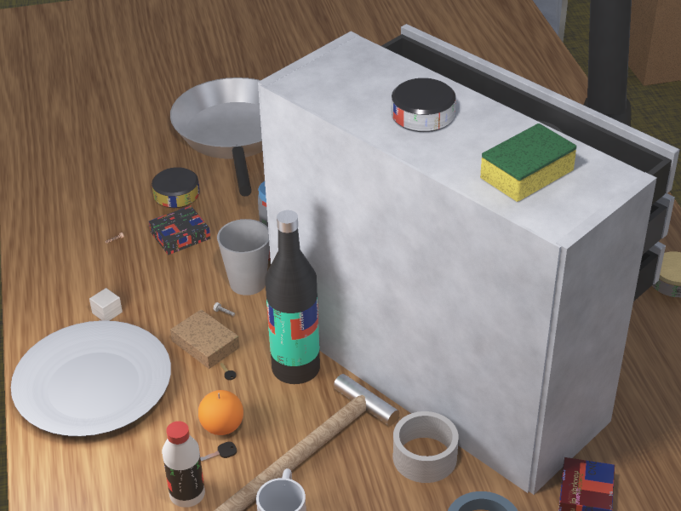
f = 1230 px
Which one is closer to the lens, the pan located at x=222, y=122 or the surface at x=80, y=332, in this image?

the surface at x=80, y=332

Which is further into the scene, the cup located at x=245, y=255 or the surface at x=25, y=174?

the surface at x=25, y=174

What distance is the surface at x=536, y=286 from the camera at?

1.50 meters

